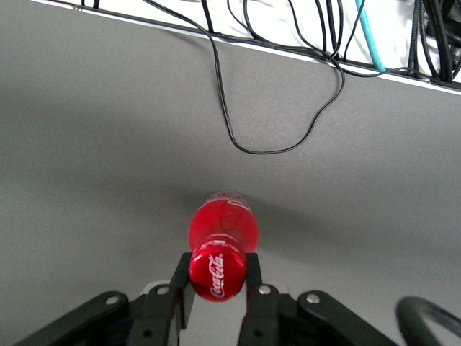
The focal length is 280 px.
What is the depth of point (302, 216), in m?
0.313
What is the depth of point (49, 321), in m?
0.301
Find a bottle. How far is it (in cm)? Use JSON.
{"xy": [215, 267], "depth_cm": 12.6}
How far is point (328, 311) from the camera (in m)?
0.094
